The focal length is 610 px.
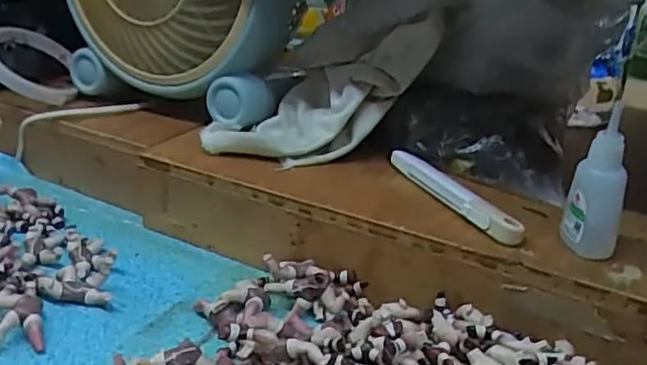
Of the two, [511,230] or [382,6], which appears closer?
[511,230]

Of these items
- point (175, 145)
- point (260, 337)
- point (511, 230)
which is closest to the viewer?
point (260, 337)

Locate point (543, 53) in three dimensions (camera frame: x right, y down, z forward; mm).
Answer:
(148, -86, 407)

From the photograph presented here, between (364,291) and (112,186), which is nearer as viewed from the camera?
(364,291)

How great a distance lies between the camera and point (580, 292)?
0.986 ft

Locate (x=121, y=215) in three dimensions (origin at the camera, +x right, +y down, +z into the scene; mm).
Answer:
(-164, 27, 493)

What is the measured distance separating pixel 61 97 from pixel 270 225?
0.262 meters

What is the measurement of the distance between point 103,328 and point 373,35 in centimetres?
25.5

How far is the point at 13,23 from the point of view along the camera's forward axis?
0.557 meters

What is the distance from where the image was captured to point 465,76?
15.66 inches

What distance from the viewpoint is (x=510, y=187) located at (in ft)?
1.282

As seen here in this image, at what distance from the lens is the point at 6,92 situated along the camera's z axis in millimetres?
544

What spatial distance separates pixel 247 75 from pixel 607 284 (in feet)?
0.976

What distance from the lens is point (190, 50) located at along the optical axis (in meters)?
0.504

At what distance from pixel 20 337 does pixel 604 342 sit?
31.7cm

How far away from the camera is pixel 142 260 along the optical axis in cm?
42.6

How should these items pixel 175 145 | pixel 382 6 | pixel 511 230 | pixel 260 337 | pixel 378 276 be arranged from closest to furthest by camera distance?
pixel 260 337
pixel 511 230
pixel 378 276
pixel 382 6
pixel 175 145

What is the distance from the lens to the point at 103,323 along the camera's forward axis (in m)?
0.365

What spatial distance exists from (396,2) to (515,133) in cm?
11.7

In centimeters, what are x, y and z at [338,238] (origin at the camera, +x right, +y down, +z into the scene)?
(0.9, 3.4, 37.3)

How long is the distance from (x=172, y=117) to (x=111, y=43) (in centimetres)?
12.4

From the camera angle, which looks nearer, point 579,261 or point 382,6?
point 579,261

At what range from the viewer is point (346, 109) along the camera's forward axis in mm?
429
